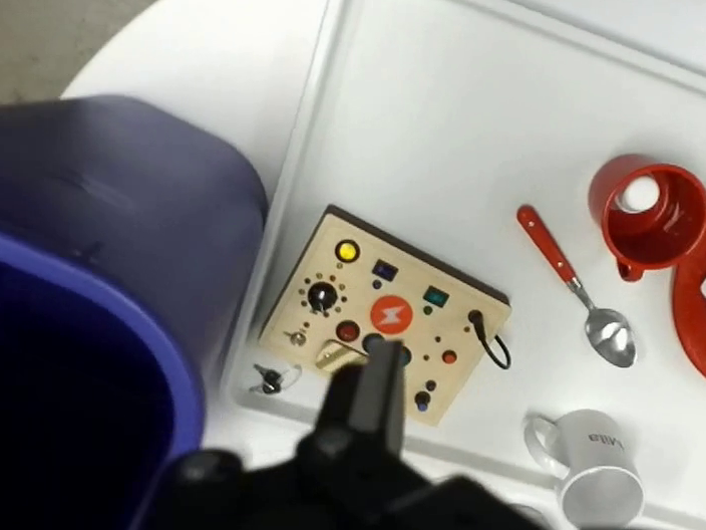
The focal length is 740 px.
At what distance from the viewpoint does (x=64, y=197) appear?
1.386 feet

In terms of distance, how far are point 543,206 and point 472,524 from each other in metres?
0.616

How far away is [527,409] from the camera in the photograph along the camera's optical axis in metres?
0.752

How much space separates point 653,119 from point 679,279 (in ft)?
0.505

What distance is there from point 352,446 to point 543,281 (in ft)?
2.021

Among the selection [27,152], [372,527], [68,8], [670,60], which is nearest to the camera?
[372,527]

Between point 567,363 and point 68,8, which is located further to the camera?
point 68,8

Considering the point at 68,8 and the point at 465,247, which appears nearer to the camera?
the point at 465,247

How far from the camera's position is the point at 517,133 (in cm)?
65.5

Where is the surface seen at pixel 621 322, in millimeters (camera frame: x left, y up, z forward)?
(-262, -56, 691)

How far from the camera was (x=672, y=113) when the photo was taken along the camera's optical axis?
0.632m

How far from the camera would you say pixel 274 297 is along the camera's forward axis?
742 millimetres

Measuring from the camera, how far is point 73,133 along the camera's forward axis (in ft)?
1.812

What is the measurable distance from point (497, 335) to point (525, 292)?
0.054 m

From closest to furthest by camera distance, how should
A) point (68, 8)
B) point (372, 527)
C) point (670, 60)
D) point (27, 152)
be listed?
point (372, 527)
point (27, 152)
point (670, 60)
point (68, 8)

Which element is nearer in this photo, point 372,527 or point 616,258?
point 372,527

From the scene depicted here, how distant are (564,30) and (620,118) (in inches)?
3.73

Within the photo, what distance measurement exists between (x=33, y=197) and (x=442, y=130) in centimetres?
36.6

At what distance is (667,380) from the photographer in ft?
2.376

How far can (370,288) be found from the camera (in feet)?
2.313

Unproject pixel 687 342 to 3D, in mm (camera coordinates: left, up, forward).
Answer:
(-329, -77, 687)

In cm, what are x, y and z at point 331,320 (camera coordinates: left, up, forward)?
(2.0, -5.4, 72.0)

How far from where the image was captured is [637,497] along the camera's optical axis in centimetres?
69.2
